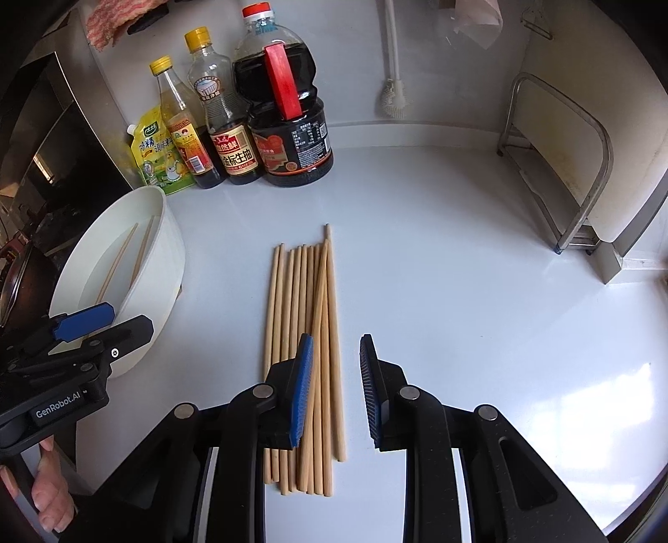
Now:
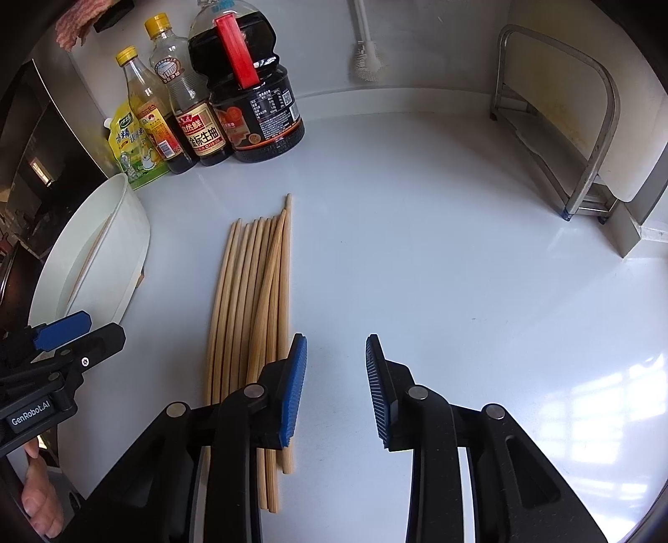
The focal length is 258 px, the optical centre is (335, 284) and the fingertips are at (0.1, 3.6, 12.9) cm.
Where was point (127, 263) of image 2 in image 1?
[168, 277]
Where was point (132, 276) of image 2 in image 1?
[173, 289]
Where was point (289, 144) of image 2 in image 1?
[320, 173]
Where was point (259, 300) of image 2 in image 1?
[313, 323]
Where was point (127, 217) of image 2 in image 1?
[168, 233]
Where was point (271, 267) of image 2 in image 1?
[320, 294]
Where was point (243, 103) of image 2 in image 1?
[285, 133]
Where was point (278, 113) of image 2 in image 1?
[315, 144]
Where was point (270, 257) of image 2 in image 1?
[318, 284]
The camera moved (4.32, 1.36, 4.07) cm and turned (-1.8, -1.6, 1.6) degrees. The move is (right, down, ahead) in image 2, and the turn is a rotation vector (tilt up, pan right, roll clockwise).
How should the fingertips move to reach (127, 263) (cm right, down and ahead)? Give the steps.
Match in image 1: (168, 277)
Lens distortion: too large to triangulate
Depth ≈ 20.5 cm
Right of the camera ≈ -21.9 cm
Down from the camera ≈ -2.1 cm
From the fingertips = (right, down, depth) - fingertips = (-21.9, -2.1, 20.5) - (0.1, 3.6, 12.9) = (-22.0, -5.7, 7.6) cm
Between the fingers? no
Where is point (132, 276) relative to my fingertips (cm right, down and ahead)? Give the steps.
Match in image 1: (173, 289)
Lens distortion: too large to triangulate
Depth ≈ 21.4 cm
Right of the camera ≈ -21.9 cm
Down from the camera ≈ -0.8 cm
From the fingertips = (right, down, depth) - fingertips = (-21.9, -0.8, 21.4) - (0.1, 3.6, 12.9) = (-22.0, -4.4, 8.5) cm
Between the fingers? no
